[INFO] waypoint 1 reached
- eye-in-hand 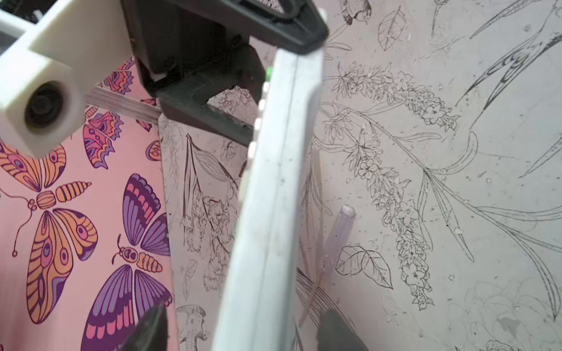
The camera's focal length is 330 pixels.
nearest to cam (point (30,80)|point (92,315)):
Point (30,80).
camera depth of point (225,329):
0.069 m.
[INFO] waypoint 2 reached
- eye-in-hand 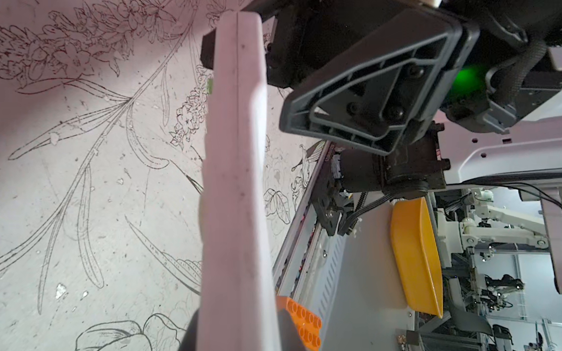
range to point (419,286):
0.805 m.
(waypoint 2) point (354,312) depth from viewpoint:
0.545 m.
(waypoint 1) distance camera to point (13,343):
0.469 m.
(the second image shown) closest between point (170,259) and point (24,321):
Point (24,321).
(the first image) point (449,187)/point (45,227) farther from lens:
Point (45,227).
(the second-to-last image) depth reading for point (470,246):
0.307 m.
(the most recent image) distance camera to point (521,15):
0.198 m.
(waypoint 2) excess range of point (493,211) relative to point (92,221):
1.107 m.
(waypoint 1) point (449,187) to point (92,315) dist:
0.568 m.
